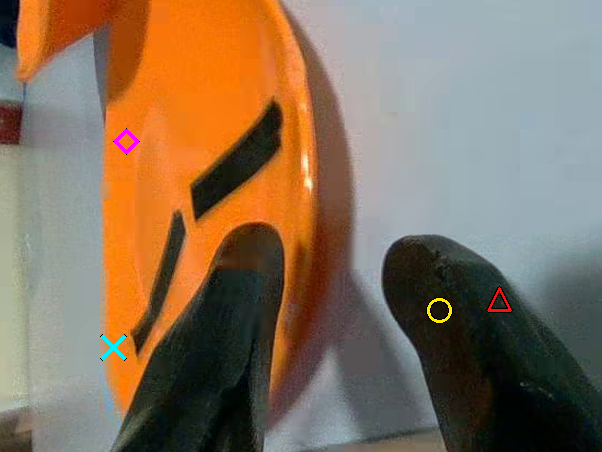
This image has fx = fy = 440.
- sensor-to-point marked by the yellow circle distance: 3.0 inches
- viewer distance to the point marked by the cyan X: 9.7 inches
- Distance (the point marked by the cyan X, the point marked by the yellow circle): 8.6 inches
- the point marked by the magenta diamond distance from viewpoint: 10.1 inches
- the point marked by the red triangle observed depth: 2.7 inches
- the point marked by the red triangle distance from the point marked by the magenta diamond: 9.4 inches
